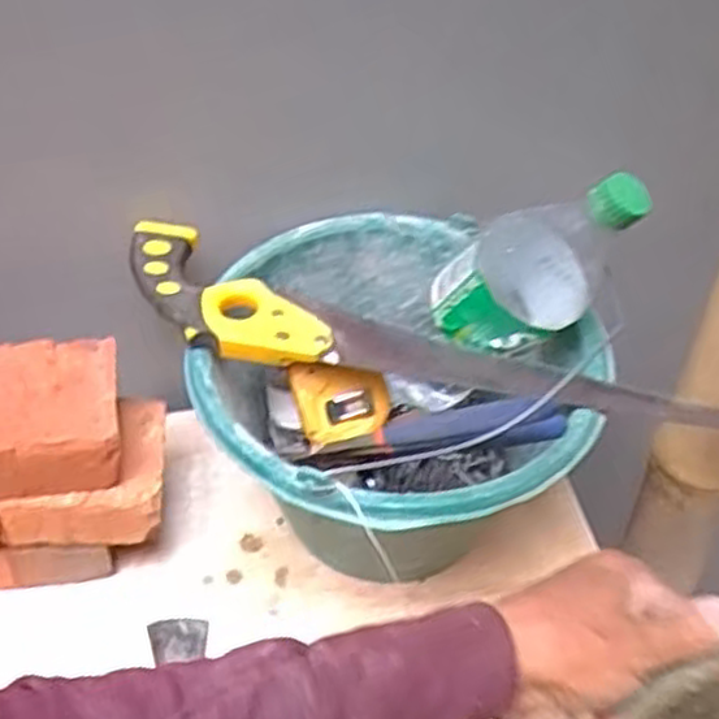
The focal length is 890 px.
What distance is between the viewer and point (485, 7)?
0.56m

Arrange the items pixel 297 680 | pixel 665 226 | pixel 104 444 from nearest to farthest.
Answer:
pixel 297 680, pixel 104 444, pixel 665 226

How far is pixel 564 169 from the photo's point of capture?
742 millimetres

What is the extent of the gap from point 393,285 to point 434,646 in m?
0.39

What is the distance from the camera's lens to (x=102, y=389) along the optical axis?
61.3 cm

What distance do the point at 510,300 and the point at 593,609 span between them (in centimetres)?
21.2

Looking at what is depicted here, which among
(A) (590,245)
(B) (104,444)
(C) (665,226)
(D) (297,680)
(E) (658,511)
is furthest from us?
(C) (665,226)

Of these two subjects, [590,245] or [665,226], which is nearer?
[590,245]

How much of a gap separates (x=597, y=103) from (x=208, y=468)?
1.428 ft

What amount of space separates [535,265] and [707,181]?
340 millimetres

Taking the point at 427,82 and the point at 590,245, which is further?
the point at 427,82

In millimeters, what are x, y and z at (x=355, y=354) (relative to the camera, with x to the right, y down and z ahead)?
(-2, -4, 588)

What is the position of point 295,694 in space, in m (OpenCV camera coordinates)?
(-0.025, 0.130, 0.365)

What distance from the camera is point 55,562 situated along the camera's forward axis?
0.65 m

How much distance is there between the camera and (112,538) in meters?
0.63

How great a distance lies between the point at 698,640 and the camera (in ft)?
1.41

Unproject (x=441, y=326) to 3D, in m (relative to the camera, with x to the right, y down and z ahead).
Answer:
(0.056, -0.023, 0.607)

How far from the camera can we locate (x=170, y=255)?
24.89 inches

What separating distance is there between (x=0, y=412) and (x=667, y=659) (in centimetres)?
41.5

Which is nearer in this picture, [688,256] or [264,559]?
[264,559]

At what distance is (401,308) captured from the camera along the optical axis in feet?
2.41

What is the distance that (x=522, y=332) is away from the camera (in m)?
0.58

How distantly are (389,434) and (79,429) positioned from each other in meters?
0.20
